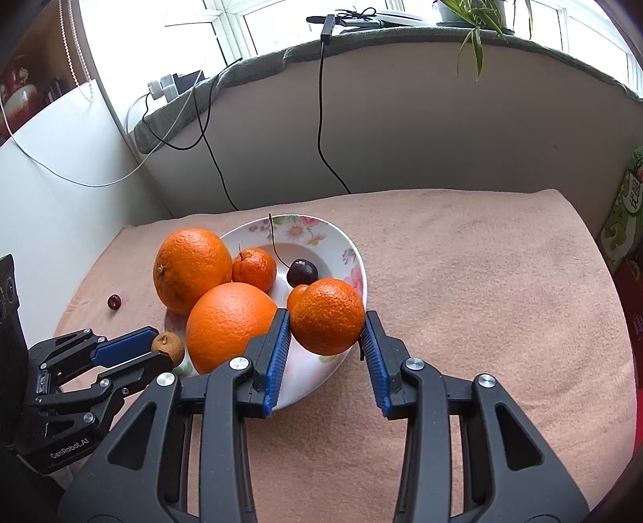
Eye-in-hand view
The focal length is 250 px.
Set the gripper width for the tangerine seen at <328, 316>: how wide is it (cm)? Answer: About 3.4 cm
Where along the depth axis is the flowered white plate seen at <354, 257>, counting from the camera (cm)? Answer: About 17.5 cm
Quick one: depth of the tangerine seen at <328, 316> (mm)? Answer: About 101 mm
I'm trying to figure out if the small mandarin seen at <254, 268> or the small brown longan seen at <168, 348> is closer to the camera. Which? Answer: The small brown longan
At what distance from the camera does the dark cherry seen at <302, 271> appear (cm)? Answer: About 19.1 cm
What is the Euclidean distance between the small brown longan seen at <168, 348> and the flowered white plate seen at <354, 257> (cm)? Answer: About 14.3 cm
